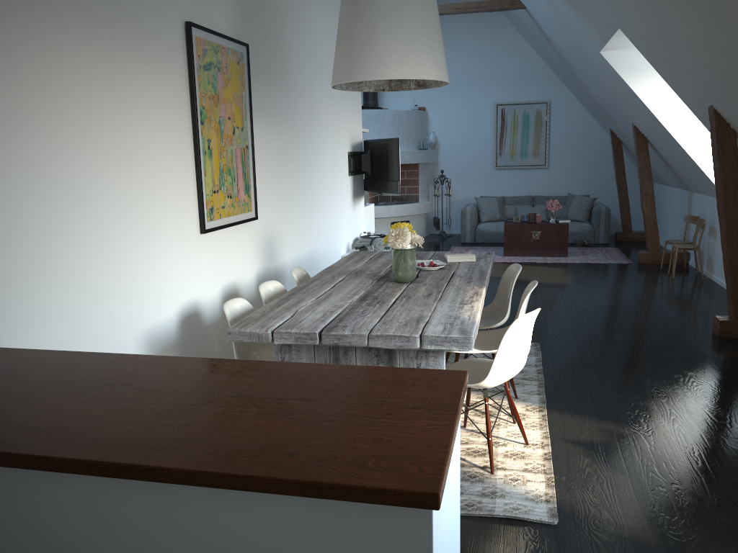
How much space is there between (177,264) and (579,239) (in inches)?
331

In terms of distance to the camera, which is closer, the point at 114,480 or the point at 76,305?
the point at 114,480

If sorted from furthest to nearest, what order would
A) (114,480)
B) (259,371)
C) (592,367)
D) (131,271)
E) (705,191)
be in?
(705,191), (592,367), (131,271), (259,371), (114,480)

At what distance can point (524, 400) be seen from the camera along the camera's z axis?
4025 mm

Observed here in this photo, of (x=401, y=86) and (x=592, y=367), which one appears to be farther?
(x=592, y=367)

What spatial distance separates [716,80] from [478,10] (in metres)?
5.15

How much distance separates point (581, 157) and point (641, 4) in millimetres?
7126

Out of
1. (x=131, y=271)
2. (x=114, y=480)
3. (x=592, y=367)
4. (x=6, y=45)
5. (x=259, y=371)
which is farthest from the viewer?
(x=592, y=367)

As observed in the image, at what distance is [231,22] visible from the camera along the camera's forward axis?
412cm

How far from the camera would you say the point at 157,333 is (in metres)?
3.33

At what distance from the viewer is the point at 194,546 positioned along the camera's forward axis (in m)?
1.44

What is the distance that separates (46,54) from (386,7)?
5.67 feet

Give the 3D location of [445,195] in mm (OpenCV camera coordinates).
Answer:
(1445, -1526, 12029)

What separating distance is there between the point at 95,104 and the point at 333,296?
1.54m

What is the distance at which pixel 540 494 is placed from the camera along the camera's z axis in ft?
9.62

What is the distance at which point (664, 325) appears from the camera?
564 cm

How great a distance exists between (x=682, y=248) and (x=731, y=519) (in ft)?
18.2

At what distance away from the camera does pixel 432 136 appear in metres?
11.9

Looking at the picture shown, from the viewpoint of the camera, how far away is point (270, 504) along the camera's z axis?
1.38 m

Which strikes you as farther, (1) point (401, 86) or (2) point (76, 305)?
(1) point (401, 86)

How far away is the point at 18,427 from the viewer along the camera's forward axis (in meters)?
1.59

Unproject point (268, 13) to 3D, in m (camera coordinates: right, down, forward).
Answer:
(-0.74, -1.94, 4.71)

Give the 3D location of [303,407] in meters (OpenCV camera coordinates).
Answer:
(-0.17, 0.34, 1.67)
